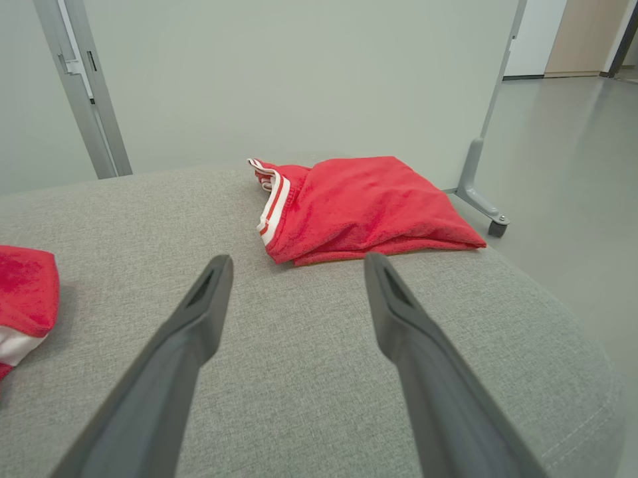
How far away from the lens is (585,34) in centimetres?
282.4

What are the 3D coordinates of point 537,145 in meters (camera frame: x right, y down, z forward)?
(1.100, -0.475, 1.740)

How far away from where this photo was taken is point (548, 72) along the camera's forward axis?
294.2cm

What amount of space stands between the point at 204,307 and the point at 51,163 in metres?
0.781

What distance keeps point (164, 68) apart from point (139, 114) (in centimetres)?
11.0

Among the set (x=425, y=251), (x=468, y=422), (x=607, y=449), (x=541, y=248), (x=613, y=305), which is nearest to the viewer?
(x=468, y=422)

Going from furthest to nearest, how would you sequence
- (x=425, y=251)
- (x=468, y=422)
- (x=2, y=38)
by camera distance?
(x=2, y=38) → (x=425, y=251) → (x=468, y=422)

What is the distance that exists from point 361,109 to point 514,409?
30.18 inches

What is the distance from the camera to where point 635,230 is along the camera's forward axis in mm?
1175

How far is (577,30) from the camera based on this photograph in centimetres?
278.0

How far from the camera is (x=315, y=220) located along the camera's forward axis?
0.938 feet

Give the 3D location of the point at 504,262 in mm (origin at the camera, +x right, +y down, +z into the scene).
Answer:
(174, 23, 325)

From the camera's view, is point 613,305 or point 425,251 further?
point 613,305

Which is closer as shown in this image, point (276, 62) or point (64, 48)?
point (64, 48)

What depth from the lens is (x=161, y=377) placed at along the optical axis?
6.4 centimetres

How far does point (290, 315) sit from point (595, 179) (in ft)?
5.744

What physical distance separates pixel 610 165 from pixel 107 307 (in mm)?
2039

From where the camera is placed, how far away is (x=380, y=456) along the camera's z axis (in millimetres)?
181

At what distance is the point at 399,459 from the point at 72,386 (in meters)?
0.195

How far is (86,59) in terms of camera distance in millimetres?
569

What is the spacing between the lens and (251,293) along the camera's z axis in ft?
0.832

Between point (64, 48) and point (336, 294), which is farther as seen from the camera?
point (64, 48)

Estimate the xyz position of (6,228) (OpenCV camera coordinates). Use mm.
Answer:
(-322, -11, 301)
